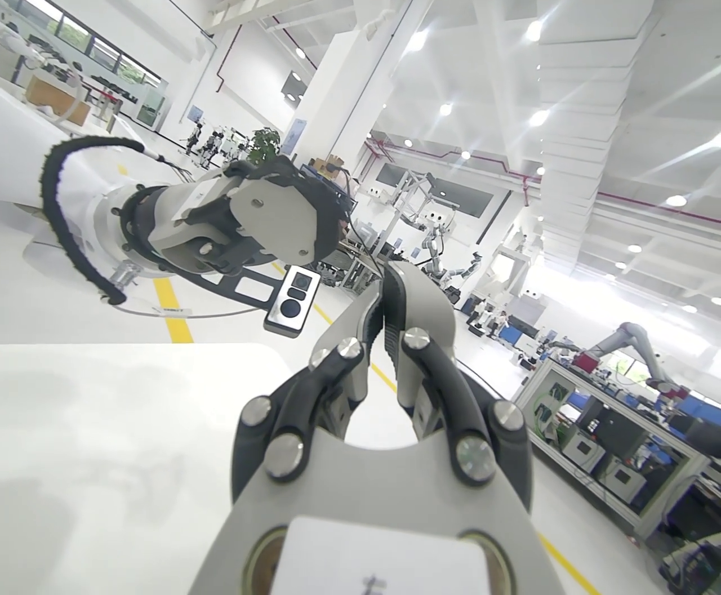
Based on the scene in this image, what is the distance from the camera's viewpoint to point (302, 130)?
15.282 ft

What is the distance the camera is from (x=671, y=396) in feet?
7.875

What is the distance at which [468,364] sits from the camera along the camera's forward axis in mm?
4154

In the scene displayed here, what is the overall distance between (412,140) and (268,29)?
4463 mm

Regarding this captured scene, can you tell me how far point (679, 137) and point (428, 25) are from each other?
4.535m

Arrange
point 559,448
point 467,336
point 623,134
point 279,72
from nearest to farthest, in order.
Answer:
point 559,448 < point 623,134 < point 467,336 < point 279,72

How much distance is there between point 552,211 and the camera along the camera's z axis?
5.740 metres

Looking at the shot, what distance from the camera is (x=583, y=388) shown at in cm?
254.5

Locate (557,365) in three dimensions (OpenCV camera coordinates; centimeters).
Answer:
(186.4, 92.2, 265.3)

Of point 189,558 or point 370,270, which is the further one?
point 370,270

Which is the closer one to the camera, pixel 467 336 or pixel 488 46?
pixel 488 46

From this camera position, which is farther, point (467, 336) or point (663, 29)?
point (467, 336)

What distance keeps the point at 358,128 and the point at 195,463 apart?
5675mm

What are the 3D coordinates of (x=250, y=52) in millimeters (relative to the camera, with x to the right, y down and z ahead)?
(-3500, -6022, 6697)

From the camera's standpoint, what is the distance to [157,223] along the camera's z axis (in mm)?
164

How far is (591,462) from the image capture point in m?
2.315

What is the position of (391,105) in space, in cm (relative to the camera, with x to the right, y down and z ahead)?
(25.0, -457.3, 663.2)

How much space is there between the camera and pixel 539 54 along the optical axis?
3.632 m

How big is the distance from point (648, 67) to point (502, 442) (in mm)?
5618

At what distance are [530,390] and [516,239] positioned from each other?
17.322 ft

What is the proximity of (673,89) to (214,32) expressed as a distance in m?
9.239

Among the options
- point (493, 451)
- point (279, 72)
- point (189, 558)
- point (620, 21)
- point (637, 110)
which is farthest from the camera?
point (279, 72)

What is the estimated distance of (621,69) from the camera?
3199mm
